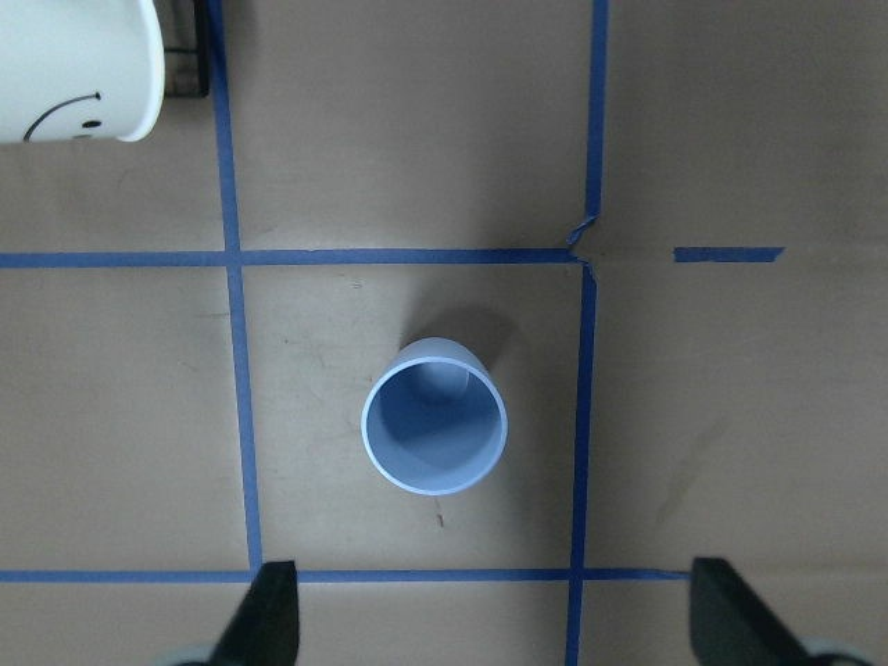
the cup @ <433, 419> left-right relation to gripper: left
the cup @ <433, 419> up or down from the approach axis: down
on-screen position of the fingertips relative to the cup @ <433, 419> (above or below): below
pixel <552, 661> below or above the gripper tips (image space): below
